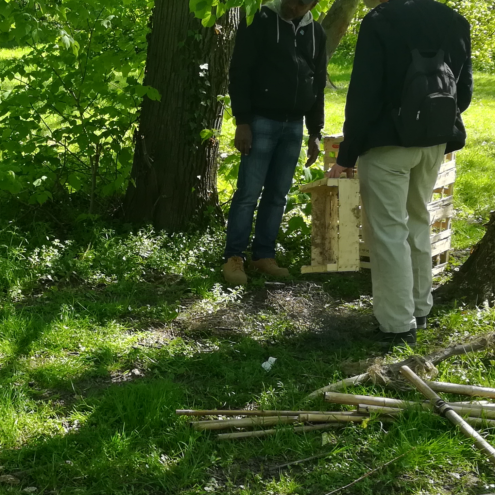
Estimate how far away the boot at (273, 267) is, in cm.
623.1
